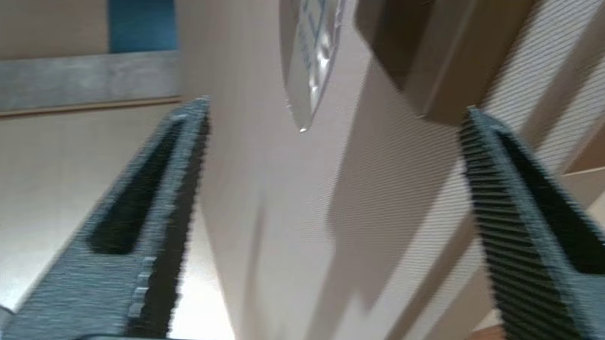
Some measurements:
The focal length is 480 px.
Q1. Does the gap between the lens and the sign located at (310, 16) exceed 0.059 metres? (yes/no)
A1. Yes

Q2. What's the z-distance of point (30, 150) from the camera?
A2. 121.5 centimetres

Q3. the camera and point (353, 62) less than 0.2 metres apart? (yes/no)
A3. No

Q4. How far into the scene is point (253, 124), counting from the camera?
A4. 51.6 centimetres

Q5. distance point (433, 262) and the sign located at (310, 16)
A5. 13.0 centimetres

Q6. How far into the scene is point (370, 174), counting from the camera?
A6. 26.4 centimetres

